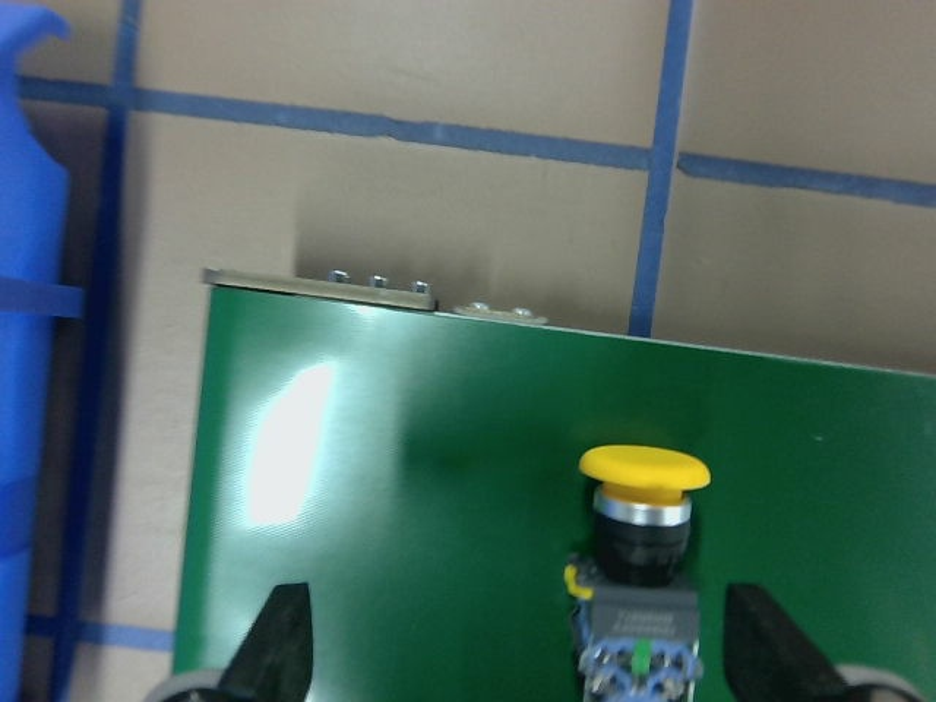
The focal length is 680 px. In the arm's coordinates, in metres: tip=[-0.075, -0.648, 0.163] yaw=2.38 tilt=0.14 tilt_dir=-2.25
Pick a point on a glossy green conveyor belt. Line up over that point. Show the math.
Glossy green conveyor belt: at (388, 452)
Going straight down, the gripper lands at: (512, 524)
Error right in the picture ≈ -0.043 m
Error up in the picture ≈ 0.026 m
Picture right, in the arm's axes = (cos(yaw), sin(yaw)) = (cos(2.38), sin(2.38)) = (-0.724, 0.690)
Picture up, in the arm's axes = (-sin(yaw), cos(yaw)) = (-0.690, -0.724)
Move = error right · picture right + error up · picture up = -0.043 · (-0.724, 0.690) + 0.026 · (-0.690, -0.724) = (0.013, -0.048) m
Goal = tip + move = (-0.075, -0.648) + (0.013, -0.048) = (-0.062, -0.696) m
Distance to move = √(0.013² + (-0.048)²) = 0.050 m
Lined up before moving (within 0.02 m)? 0.050 ≥ 0.02, so no
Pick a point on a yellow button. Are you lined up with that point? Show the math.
Yellow button: at (638, 474)
Going straight down, the gripper lands at: (512, 524)
Error right in the picture ≈ 0.041 m
Error up in the picture ≈ 0.017 m
Picture right, in the arm's axes = (cos(yaw), sin(yaw)) = (cos(2.38), sin(2.38)) = (-0.724, 0.690)
Picture up, in the arm's axes = (-sin(yaw), cos(yaw)) = (-0.690, -0.724)
Move = error right · picture right + error up · picture up = 0.041 · (-0.724, 0.690) + 0.017 · (-0.690, -0.724) = (-0.041, 0.016) m
Goal = tip + move = (-0.075, -0.648) + (-0.041, 0.016) = (-0.116, -0.632) m
Distance to move = √((-0.041)² + 0.016²) = 0.044 m
Lined up (within 0.02 m)? 0.044 ≥ 0.02, so no
